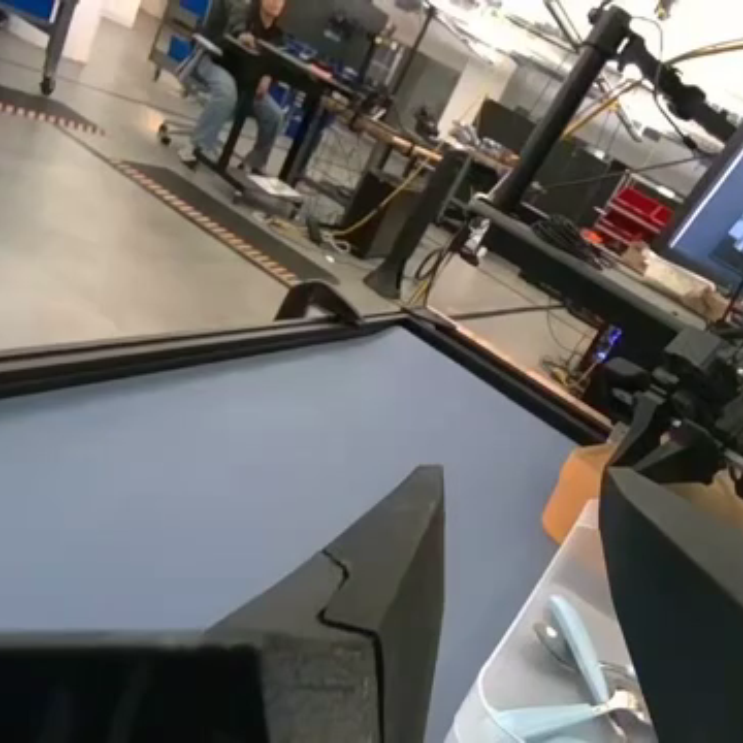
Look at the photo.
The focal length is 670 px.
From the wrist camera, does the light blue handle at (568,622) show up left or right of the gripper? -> Right.
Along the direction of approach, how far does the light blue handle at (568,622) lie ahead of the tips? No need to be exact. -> 23cm.
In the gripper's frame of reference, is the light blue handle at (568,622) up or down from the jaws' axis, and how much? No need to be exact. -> 22cm down.
